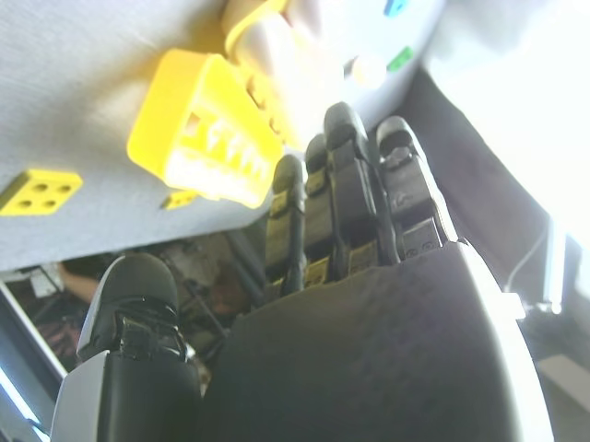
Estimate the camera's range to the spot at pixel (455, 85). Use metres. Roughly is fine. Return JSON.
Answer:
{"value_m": 0.61}
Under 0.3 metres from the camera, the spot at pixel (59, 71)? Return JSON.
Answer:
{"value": true}
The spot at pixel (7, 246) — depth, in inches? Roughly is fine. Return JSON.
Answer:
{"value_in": 10}
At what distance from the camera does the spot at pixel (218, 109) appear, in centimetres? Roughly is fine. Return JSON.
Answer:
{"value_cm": 24}
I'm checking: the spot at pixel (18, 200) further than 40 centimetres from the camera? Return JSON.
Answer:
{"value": false}
